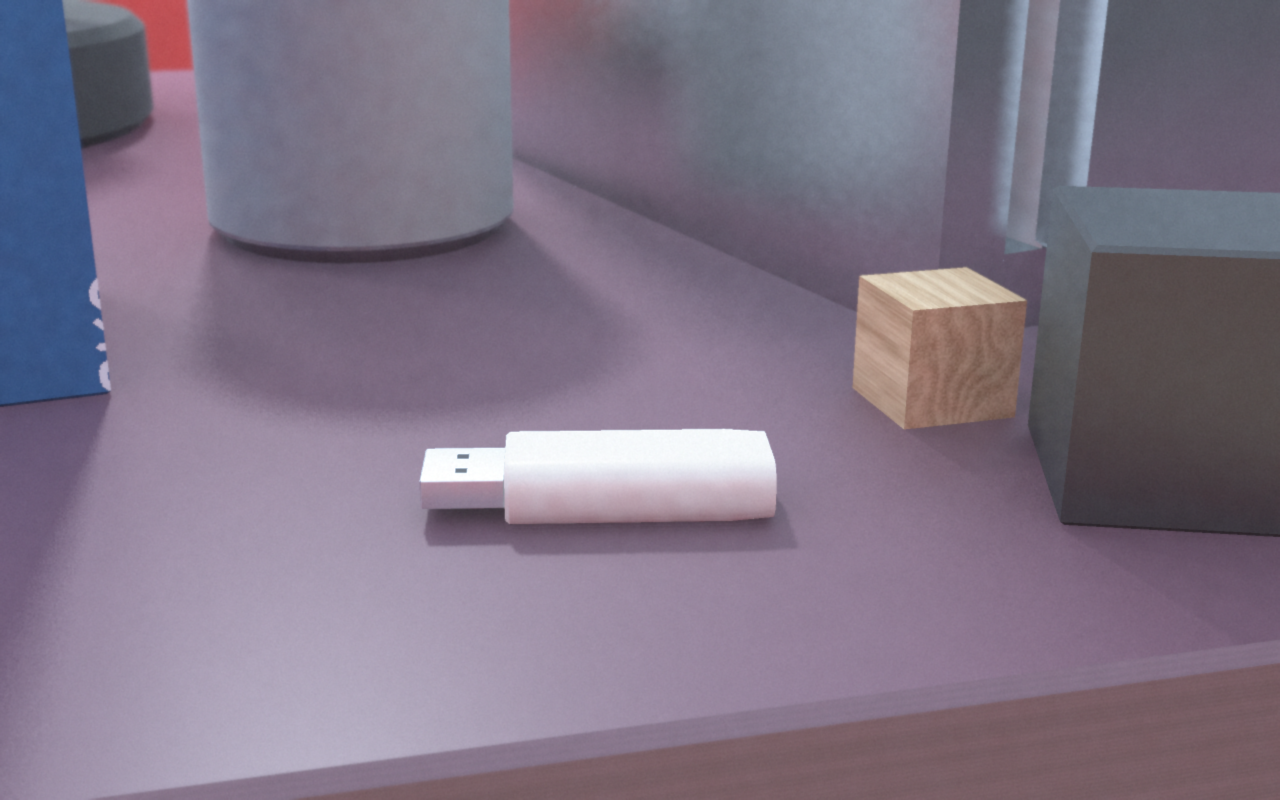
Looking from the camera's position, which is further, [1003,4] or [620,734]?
[1003,4]

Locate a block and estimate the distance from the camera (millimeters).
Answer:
[938,347], 247 millimeters

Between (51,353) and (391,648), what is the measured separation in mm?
109

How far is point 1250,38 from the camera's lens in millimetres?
290

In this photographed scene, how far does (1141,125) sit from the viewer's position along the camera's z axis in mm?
284

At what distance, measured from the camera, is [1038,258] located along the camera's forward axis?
29.8cm

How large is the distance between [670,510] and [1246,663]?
0.254ft

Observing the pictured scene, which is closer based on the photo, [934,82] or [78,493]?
[78,493]

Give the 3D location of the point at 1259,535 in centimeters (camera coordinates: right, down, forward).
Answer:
(8.8, 1.9, 21.4)

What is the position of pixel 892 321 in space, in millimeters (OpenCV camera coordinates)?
(42, -13, 251)

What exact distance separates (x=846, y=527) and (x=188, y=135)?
33.5 centimetres

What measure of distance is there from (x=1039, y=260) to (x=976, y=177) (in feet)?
0.09

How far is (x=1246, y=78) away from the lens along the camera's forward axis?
293 millimetres

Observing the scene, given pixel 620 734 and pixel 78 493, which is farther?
pixel 78 493

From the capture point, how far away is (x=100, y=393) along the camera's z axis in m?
0.26

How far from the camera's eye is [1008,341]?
25.1cm

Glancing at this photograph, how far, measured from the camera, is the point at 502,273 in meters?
0.34

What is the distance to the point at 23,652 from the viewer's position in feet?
0.59
